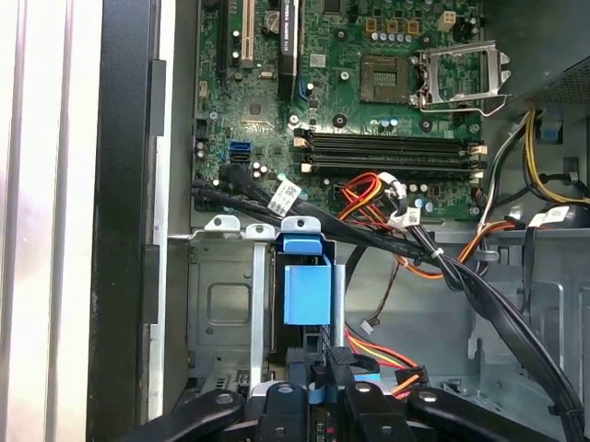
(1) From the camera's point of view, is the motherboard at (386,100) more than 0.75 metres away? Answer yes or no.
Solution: no
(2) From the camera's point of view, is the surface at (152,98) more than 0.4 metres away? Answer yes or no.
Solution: no
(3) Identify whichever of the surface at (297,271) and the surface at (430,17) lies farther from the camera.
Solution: surface at (430,17)
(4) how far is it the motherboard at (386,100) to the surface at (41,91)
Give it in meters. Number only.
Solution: 0.297
